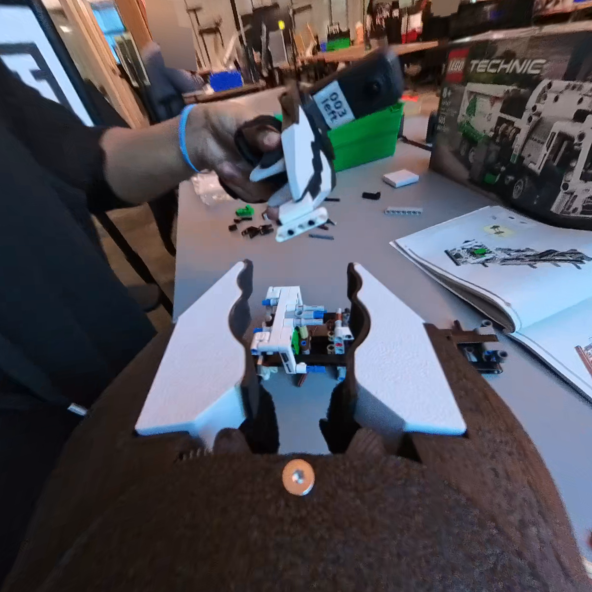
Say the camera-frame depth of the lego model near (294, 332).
Approx. 227 mm
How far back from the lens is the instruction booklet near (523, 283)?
Approx. 251 mm
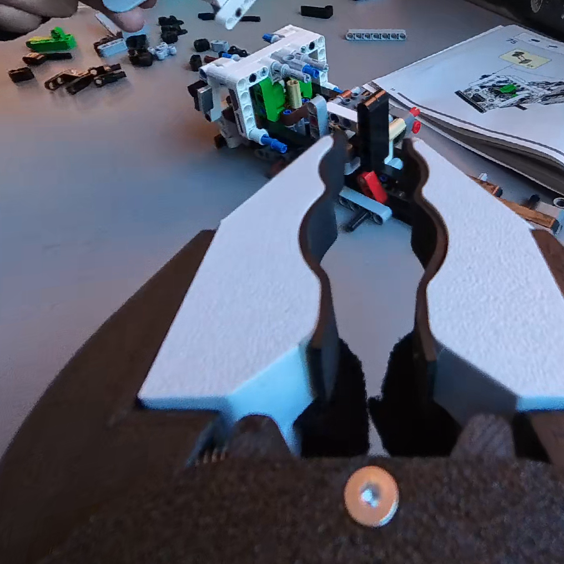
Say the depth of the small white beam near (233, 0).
Approx. 233 mm
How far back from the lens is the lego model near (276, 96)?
Approx. 251 mm
